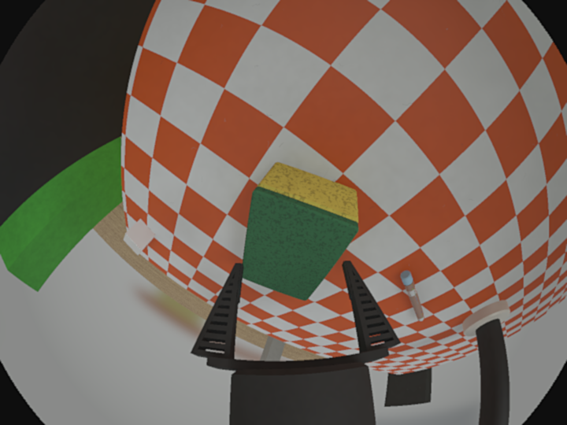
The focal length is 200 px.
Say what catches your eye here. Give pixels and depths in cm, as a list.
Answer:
- sponge [297,230]: 10.7 cm
- cube [138,236]: 22.2 cm
- pen [413,294]: 16.0 cm

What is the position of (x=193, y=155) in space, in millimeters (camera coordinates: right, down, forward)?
(-73, -46, 145)

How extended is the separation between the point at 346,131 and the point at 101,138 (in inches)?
24.70

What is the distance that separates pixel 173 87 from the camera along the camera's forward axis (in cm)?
11.2

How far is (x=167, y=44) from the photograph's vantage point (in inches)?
3.55

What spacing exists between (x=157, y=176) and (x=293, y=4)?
18.7 centimetres

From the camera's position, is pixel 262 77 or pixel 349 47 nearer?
pixel 349 47

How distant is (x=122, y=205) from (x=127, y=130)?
8.483 feet

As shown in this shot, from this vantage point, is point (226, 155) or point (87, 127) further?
point (87, 127)

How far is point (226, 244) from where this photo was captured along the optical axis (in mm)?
202

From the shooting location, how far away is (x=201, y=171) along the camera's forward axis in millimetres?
153

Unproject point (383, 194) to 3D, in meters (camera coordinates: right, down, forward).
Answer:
(0.068, -0.012, 0.122)

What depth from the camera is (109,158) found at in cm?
111.6

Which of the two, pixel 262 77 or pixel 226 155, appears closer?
pixel 262 77

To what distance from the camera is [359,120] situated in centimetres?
9.9

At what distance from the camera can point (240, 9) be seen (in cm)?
7.2

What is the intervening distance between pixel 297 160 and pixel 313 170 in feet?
0.041

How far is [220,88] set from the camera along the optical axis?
4.23 inches
